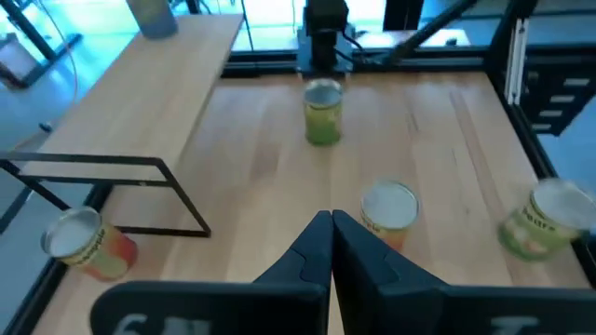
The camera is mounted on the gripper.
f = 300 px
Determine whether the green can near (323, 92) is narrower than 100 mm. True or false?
true
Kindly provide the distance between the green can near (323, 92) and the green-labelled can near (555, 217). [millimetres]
Close to 353 mm.
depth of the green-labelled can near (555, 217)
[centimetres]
Around 33.1 cm.
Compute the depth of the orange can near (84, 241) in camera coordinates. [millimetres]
Its depth is about 360 mm.
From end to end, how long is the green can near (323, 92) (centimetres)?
I'd say 11.6 cm.
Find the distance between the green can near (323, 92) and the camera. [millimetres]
The camera is 508 mm from the green can near (323, 92).
